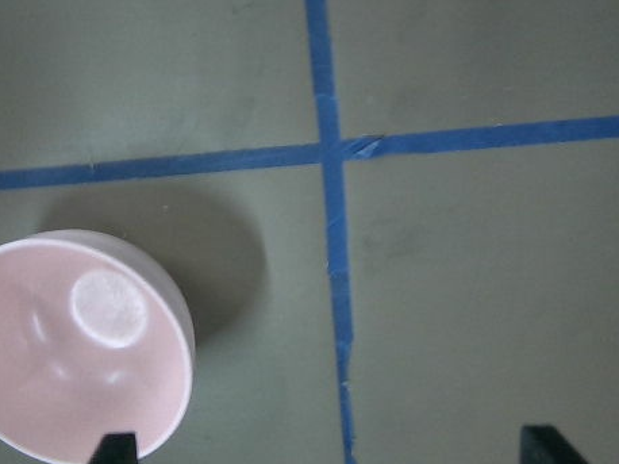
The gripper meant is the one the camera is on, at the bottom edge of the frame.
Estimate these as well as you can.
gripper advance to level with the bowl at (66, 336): 0.180 m
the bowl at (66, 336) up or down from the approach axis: down
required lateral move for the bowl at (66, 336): left
